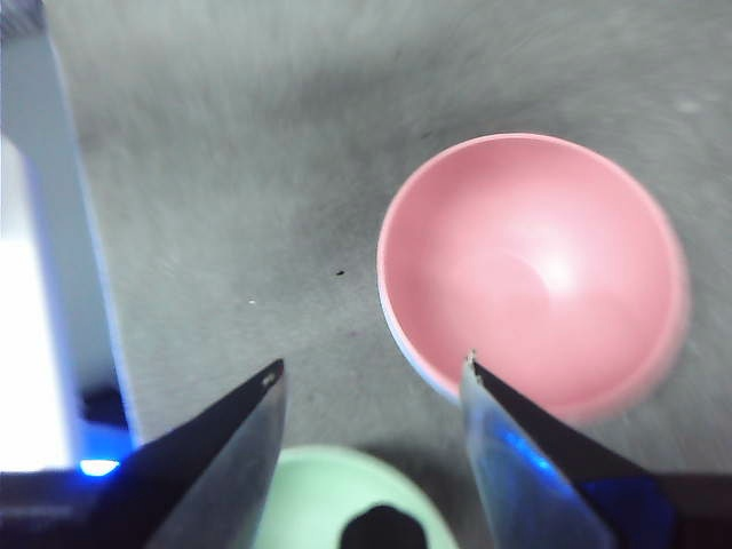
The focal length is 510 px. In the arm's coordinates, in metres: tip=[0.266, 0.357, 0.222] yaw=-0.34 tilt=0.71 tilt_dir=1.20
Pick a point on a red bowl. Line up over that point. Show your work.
Red bowl: pixel (538, 269)
Where the gripper would land: (361, 420)
Offset right in the image ≈ 0.112 m
Offset up in the image ≈ 0.095 m
Image right, in the arm's axes = (cos(yaw), sin(yaw)) = (cos(-0.34), sin(-0.34)) = (0.943, -0.333)
Image up, in the arm's axes = (-sin(yaw), cos(yaw)) = (0.333, 0.943)
Move = offset right × image right + offset up × image up = 0.112 × (0.943, -0.333) + 0.095 × (0.333, 0.943) = (0.137, 0.052) m
New position = tip + move = (0.266, 0.357) + (0.137, 0.052) = (0.403, 0.409) m
Distance to move = √(0.137² + 0.052²) = 0.147 m
Lined up already (within 0.02 m)? 0.147 ≥ 0.02, so no
